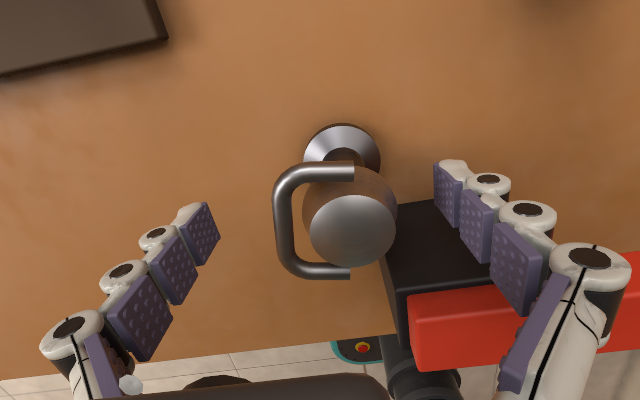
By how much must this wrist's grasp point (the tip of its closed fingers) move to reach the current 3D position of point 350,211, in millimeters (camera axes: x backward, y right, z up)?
(37, 11, -2)

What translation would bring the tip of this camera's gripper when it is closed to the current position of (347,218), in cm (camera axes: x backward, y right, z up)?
(3.6, 1.0, -0.5)

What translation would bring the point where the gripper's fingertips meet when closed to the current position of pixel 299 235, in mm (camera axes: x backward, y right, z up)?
(-73, -15, -24)

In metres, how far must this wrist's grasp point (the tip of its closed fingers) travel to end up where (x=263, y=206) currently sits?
0.074

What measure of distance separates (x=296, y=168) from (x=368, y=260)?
4.8 cm

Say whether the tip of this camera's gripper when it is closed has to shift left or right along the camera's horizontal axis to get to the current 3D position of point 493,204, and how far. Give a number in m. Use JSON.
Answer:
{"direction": "right", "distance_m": 0.058}

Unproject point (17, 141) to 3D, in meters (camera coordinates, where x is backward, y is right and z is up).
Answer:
(-0.192, -0.191, 0.037)

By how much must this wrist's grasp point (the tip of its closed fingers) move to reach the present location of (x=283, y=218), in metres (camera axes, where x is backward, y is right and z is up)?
(0.030, -0.014, -0.005)

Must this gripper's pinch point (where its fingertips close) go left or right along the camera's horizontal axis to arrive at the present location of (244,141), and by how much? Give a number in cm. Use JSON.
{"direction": "left", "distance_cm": 4.7}

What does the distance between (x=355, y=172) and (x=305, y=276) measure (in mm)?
50

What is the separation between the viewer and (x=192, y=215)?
0.461 ft

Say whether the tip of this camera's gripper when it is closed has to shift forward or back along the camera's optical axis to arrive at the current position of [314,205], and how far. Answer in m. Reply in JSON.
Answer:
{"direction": "back", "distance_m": 0.024}

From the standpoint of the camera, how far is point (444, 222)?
18.0cm

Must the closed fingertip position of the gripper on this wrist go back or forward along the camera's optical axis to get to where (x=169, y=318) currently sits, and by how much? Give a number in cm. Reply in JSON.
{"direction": "back", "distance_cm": 3.8}

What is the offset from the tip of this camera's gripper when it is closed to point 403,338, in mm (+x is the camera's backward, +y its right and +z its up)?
(-6, 43, -68)

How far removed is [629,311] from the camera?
0.409 ft

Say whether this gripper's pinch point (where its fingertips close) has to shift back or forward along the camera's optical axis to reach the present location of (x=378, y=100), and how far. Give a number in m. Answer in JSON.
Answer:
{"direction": "forward", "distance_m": 0.029}

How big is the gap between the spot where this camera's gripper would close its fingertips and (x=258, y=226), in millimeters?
85

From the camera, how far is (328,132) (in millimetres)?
179

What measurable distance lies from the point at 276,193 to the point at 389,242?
0.160 ft
